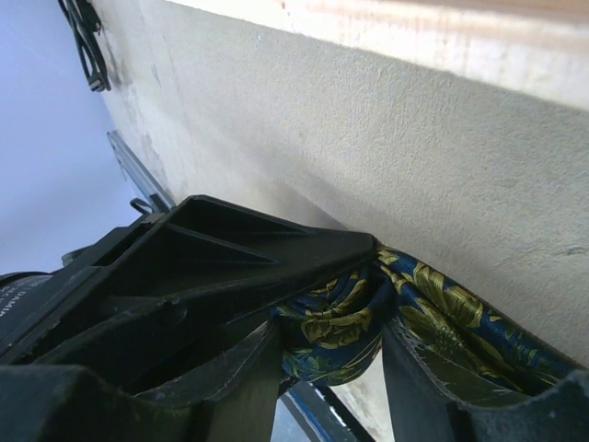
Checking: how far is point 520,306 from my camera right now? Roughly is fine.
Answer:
around 11 centimeters
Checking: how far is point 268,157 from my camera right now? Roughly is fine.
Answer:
around 22 centimeters
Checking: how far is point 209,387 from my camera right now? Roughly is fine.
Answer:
around 8 centimeters
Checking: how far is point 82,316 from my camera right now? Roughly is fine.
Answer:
around 12 centimeters
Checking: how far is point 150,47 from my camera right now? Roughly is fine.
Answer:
around 32 centimeters
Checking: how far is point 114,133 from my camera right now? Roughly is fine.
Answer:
around 70 centimeters
